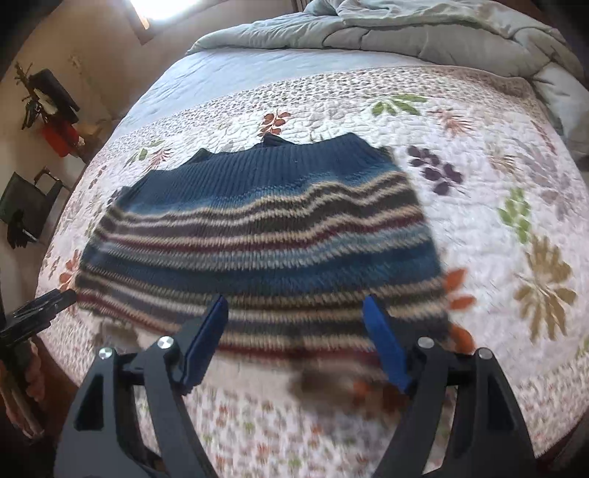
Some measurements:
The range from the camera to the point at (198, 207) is 0.253 m.
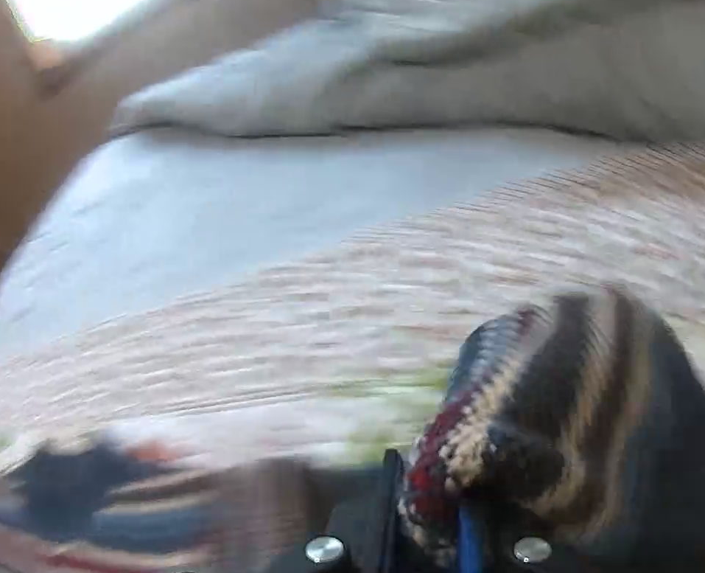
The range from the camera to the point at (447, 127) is 0.489 m.
